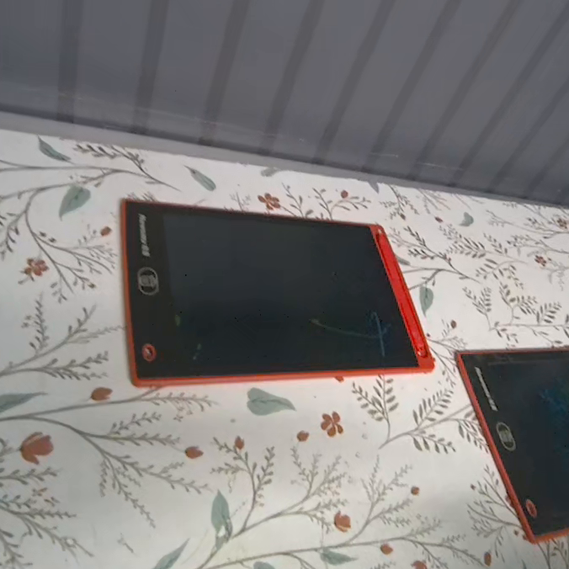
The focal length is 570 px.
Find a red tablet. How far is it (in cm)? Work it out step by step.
Pixel: (255, 297)
Opposite edges: (124, 293), (403, 280)
Apparent span = sqrt((403 - 124)^2 + (293 - 280)^2) = 279 px
Physical span: about 22.2 cm
Distance from the camera = focal length * physical span / apparent span = 570 * 22.2 / 279 = 45.4 cm
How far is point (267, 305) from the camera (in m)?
0.41
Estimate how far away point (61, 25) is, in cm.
41.0
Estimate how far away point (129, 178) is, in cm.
43.1
